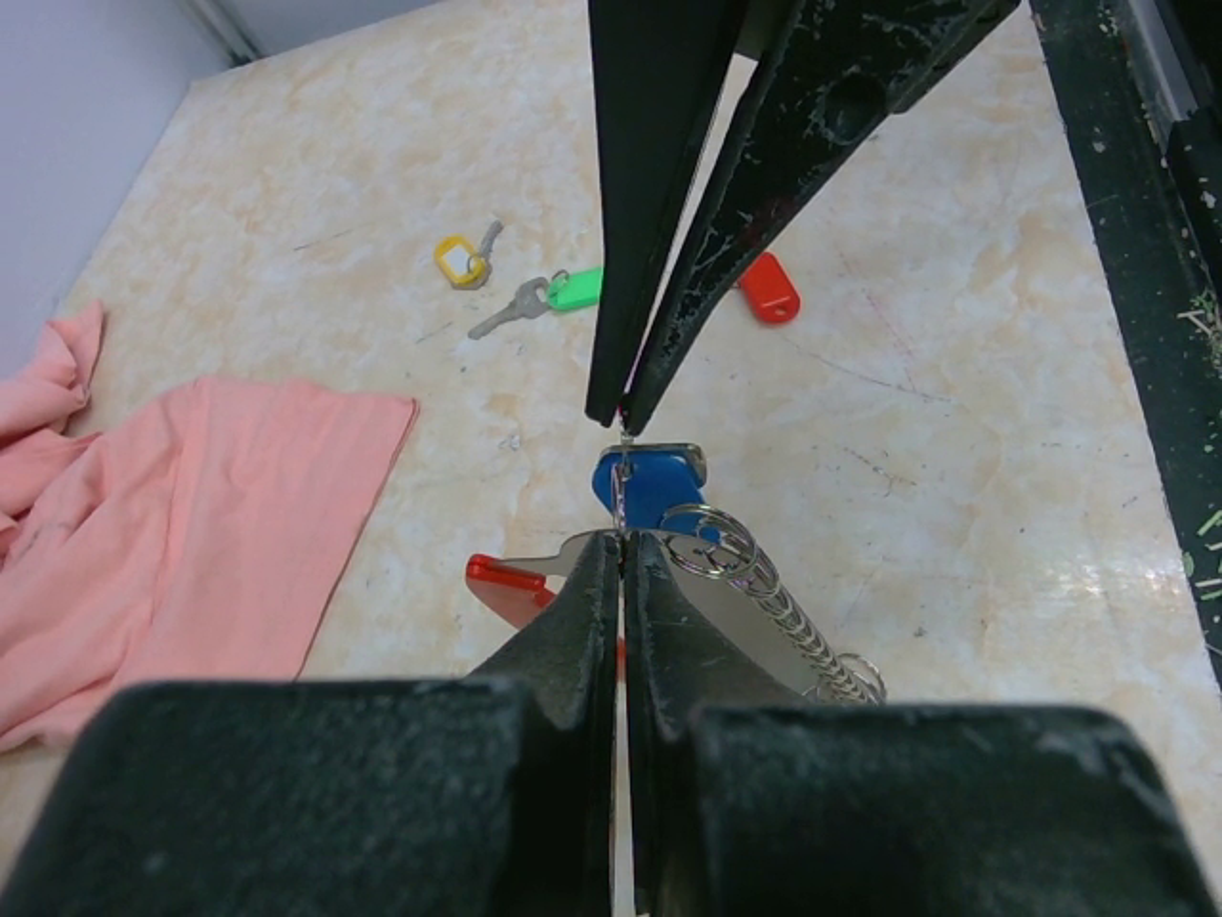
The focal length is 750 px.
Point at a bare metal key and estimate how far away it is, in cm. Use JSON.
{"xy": [527, 304], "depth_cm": 41.0}
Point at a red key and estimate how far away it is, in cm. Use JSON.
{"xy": [766, 285], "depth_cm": 35.3}
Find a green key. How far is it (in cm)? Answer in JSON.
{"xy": [575, 291], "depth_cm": 39.8}
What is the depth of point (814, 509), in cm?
29.9
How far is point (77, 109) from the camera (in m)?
0.616
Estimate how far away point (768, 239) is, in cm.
11.4
